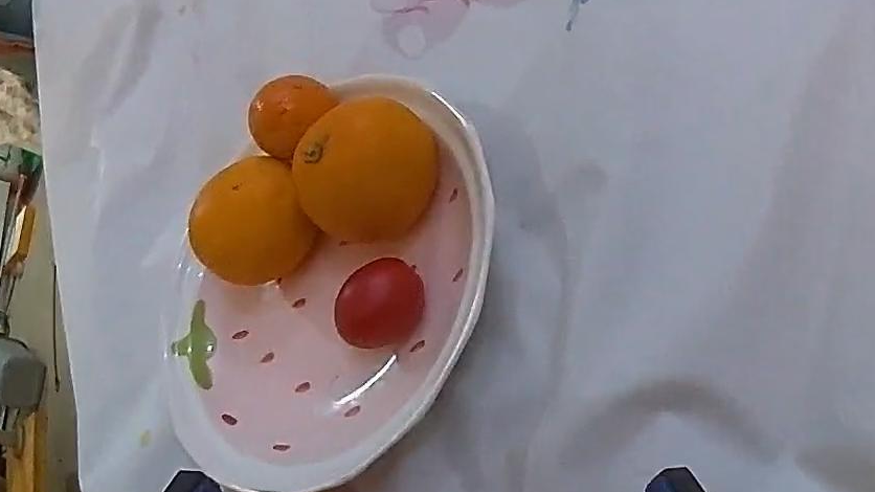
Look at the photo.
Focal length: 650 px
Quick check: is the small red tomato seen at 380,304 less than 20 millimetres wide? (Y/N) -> N
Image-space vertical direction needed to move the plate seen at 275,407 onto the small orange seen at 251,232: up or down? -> up
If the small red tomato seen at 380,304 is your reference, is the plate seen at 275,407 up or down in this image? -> down
